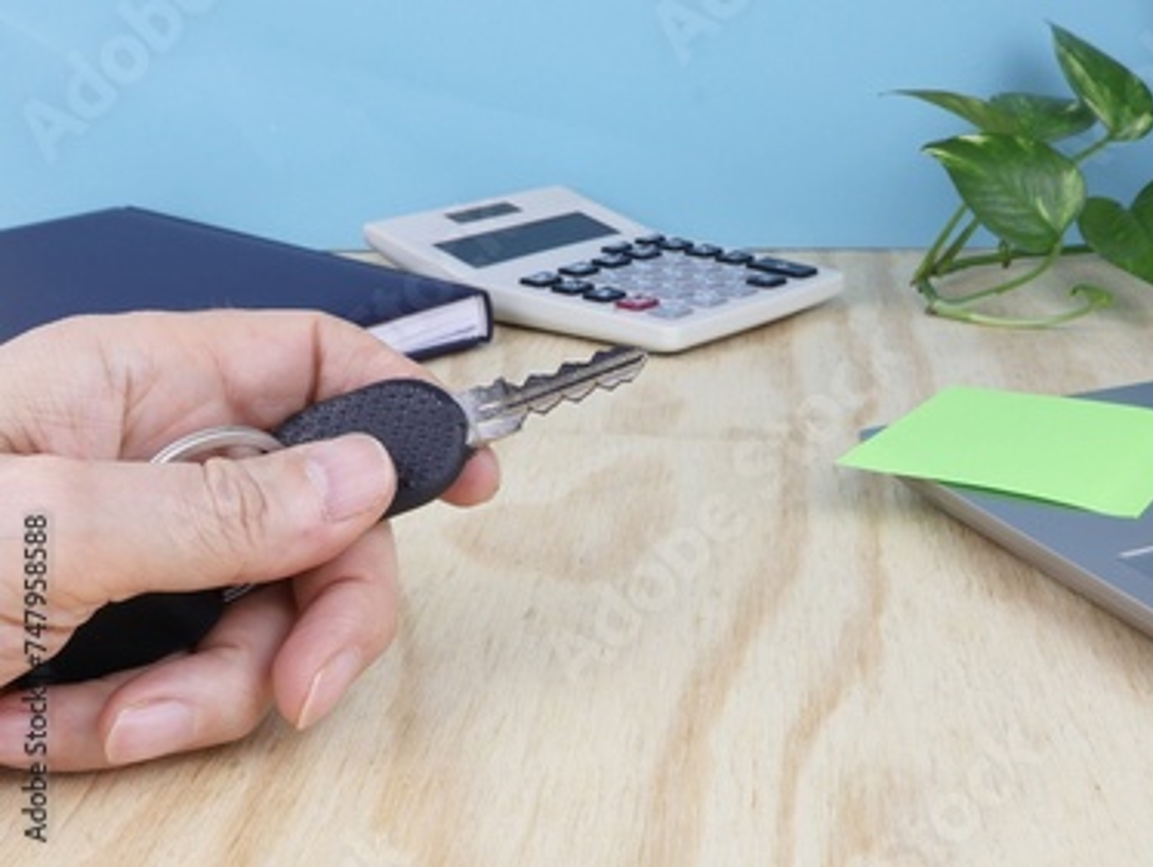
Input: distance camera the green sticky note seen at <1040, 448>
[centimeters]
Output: 55.7 centimeters.
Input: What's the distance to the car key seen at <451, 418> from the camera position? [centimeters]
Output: 47.7 centimeters.
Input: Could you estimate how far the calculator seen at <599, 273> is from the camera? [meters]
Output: 0.721 meters.
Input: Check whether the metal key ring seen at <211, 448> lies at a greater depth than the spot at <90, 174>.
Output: No.
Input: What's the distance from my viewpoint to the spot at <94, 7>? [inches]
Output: 30.0 inches.
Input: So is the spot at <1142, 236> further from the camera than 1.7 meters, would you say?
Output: No.
